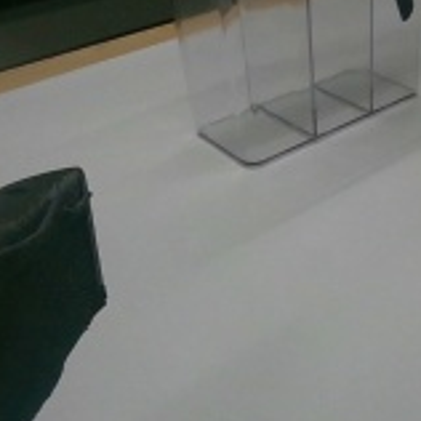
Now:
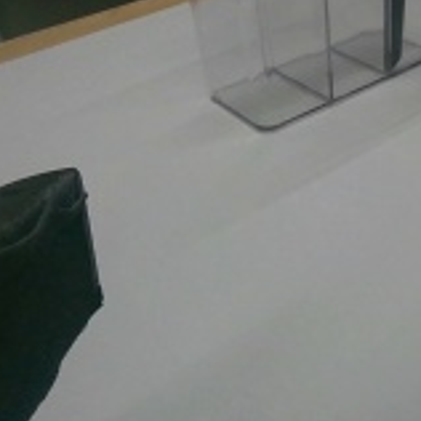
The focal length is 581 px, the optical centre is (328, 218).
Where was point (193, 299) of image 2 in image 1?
[178, 331]
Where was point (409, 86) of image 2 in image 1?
[391, 123]
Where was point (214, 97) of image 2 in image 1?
[200, 132]
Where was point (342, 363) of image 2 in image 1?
[326, 394]
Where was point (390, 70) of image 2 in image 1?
[372, 108]
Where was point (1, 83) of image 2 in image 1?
out of view
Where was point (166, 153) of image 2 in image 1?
[152, 186]
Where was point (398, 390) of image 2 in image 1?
[382, 420]
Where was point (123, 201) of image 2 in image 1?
[109, 233]
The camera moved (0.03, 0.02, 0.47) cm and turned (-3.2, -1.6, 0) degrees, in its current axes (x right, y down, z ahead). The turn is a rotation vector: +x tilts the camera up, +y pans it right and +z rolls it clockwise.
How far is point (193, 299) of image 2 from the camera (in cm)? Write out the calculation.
Same point in image 1: (178, 331)
Lens distortion: small
Without the rotation = (178, 331) rotated by (3.2, 1.6, 0) degrees = (196, 297)
Disparity in x = 196 − 193 = 3 px, too small to triangulate
Depth by eye ≈ 20.8 cm
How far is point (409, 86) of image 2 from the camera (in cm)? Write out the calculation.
Same point in image 1: (391, 123)
Lens distortion: small
Without the rotation = (391, 123) rotated by (3.2, 1.6, 0) degrees = (408, 89)
Disparity in y = 89 − 86 = 3 px, too small to triangulate
Depth by eye ≈ 32.5 cm
